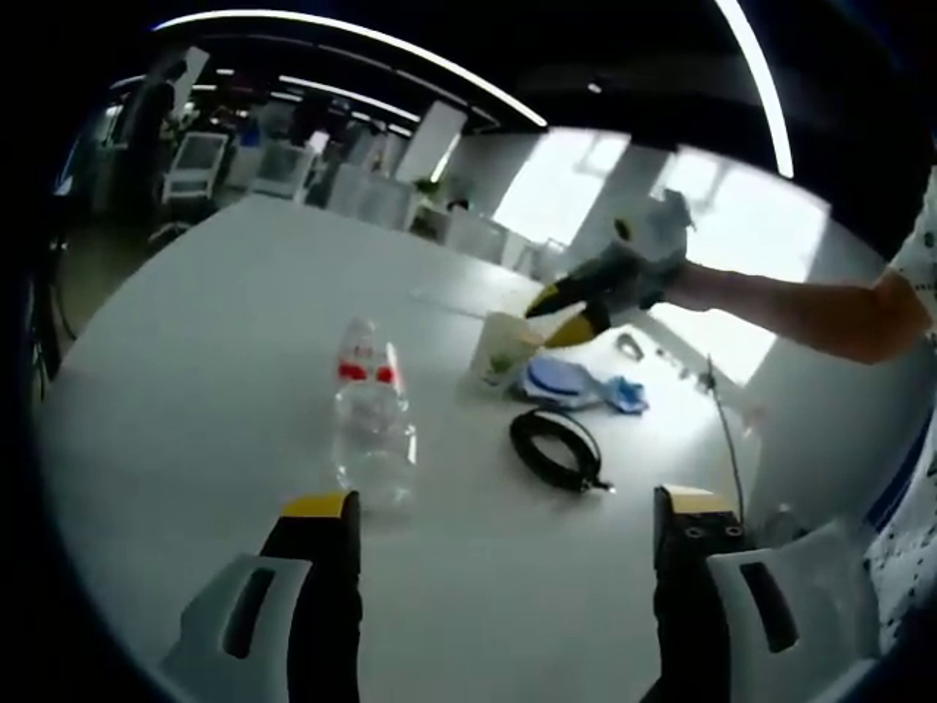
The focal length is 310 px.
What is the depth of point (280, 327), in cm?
26.5
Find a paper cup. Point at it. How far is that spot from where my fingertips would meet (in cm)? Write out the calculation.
Where the fingertips would meet: at (492, 481), depth ≈ 12.4 cm
Paper cup: at (508, 343), depth ≈ 33.1 cm
Ahead = object depth - fingertip depth = 33.1 - 12.4 = 20.7 cm
Right of the fingertips ≈ 1.3 cm
Down from the fingertips ≈ -7.0 cm
Straight-line distance = sqrt(ahead^2 + right^2 + down^2) = sqrt(20.7^2 + 1.3^2 + (-7.0)^2) = 21.9 cm
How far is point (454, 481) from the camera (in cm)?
22.8
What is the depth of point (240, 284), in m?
0.279
